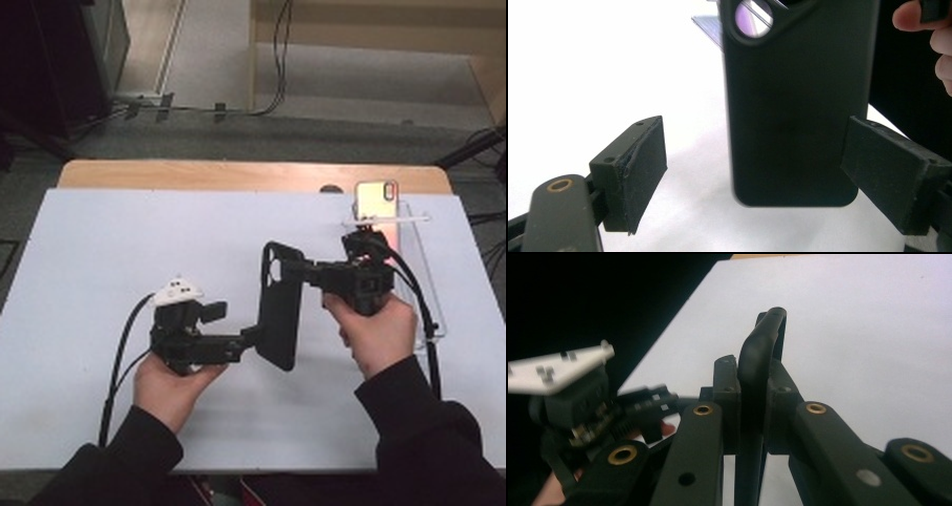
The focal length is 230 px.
In this image, the depth of the black phone case located at (758, 384) is roughly 8.8 centimeters.
The distance between the lens and the surface at (745, 356) is 8.9 centimeters.
The camera is separated from the surface at (900, 421) by 20.4 centimeters.
From the viewpoint of this photo, the surface at (924, 337) is 22.8 centimeters away.
Between the surface at (753, 447) and the surface at (822, 439), the one more in the foreground is the surface at (822, 439).
Between the surface at (750, 326) and the surface at (667, 342), the one more in the foreground is the surface at (750, 326).
